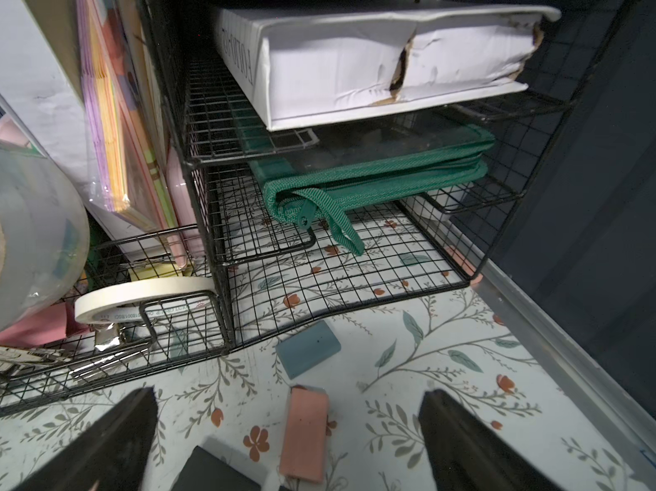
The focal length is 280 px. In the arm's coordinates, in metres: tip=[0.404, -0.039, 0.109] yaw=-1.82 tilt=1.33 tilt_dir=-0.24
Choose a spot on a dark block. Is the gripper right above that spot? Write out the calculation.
Dark block: at (211, 474)
Spot straight below the gripper: (297, 478)
Offset right in the image ≈ -0.049 m
Offset up in the image ≈ 0.002 m
Image right, in the arm's axes = (cos(yaw), sin(yaw)) = (cos(-1.82), sin(-1.82)) = (-0.247, -0.969)
Image up, in the arm's axes = (-sin(yaw), cos(yaw)) = (0.969, -0.247)
Move = offset right × image right + offset up × image up = -0.049 × (-0.247, -0.969) + 0.002 × (0.969, -0.247) = (0.014, 0.047) m
Target = tip + move = (0.404, -0.039) + (0.014, 0.047) = (0.418, 0.008) m
Distance to move = √(0.014² + 0.047²) = 0.049 m
Lined up (within 0.02 m)? 0.049 ≥ 0.02, so no
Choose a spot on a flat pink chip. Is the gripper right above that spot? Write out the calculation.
Flat pink chip: at (303, 431)
Spot straight below the gripper: (297, 478)
Offset right in the image ≈ 0.004 m
Offset up in the image ≈ 0.022 m
Image right, in the arm's axes = (cos(yaw), sin(yaw)) = (cos(-1.82), sin(-1.82)) = (-0.247, -0.969)
Image up, in the arm's axes = (-sin(yaw), cos(yaw)) = (0.969, -0.247)
Move = offset right × image right + offset up × image up = 0.004 × (-0.247, -0.969) + 0.022 × (0.969, -0.247) = (0.020, -0.009) m
Target = tip + move = (0.404, -0.039) + (0.020, -0.009) = (0.424, -0.048) m
Distance to move = √(0.020² + (-0.009)²) = 0.022 m
Lined up (within 0.02 m)? 0.022 ≥ 0.02, so no
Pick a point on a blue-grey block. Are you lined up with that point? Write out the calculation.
Blue-grey block: at (308, 349)
Spot straight below the gripper: (297, 478)
Offset right in the image ≈ 0.007 m
Offset up in the image ≈ 0.072 m
Image right, in the arm's axes = (cos(yaw), sin(yaw)) = (cos(-1.82), sin(-1.82)) = (-0.247, -0.969)
Image up, in the arm's axes = (-sin(yaw), cos(yaw)) = (0.969, -0.247)
Move = offset right × image right + offset up × image up = 0.007 × (-0.247, -0.969) + 0.072 × (0.969, -0.247) = (0.068, -0.025) m
Target = tip + move = (0.404, -0.039) + (0.068, -0.025) = (0.472, -0.064) m
Distance to move = √(0.068² + (-0.025)²) = 0.072 m
Lined up (within 0.02 m)? 0.072 ≥ 0.02, so no
